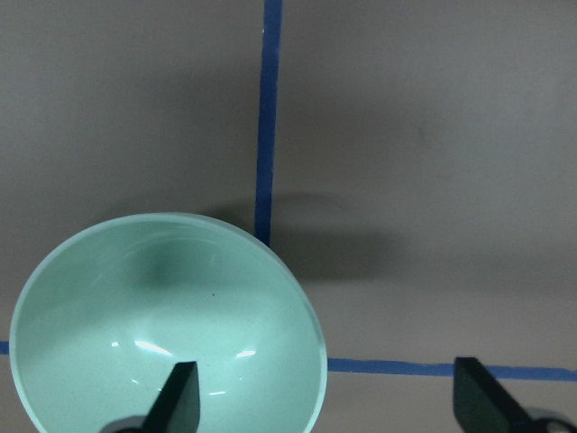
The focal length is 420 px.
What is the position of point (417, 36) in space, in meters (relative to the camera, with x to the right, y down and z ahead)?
(0.070, -0.100, 0.231)

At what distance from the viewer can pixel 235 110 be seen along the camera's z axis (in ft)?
0.790

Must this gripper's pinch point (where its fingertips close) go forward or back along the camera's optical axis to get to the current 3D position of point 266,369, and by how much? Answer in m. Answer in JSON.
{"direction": "forward", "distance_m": 0.091}

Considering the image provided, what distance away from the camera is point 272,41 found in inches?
9.11

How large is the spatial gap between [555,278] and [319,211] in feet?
0.512

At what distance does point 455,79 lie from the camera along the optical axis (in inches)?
9.29

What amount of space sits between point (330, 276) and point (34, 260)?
0.187m

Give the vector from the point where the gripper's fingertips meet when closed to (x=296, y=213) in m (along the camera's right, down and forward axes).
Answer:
(-0.009, -0.060, 0.095)

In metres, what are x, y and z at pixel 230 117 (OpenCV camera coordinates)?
(-0.035, -0.058, 0.242)

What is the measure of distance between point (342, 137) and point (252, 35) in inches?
2.96

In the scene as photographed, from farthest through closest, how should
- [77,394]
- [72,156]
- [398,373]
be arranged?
[398,373] > [72,156] > [77,394]

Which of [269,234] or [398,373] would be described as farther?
[398,373]

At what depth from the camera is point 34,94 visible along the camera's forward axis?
0.782 ft

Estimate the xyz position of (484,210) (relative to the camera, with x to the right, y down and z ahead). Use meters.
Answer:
(0.118, -0.005, 0.254)

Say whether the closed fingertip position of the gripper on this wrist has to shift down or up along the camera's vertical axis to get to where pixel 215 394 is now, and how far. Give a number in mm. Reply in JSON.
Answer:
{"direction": "down", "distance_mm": 52}

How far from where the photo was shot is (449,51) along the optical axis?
9.15 inches

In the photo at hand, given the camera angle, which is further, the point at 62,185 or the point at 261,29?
the point at 62,185

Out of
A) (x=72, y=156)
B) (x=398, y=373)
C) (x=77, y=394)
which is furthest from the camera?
(x=398, y=373)

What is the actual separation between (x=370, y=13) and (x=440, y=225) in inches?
5.08

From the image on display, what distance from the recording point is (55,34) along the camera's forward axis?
23.1cm

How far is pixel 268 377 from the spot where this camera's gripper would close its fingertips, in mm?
99

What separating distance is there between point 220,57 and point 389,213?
5.28 inches

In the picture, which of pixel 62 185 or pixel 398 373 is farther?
pixel 398 373

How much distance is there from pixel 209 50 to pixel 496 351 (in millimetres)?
260

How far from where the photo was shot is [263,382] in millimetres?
249

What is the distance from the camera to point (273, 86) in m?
0.237

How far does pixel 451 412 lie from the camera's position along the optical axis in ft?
0.948
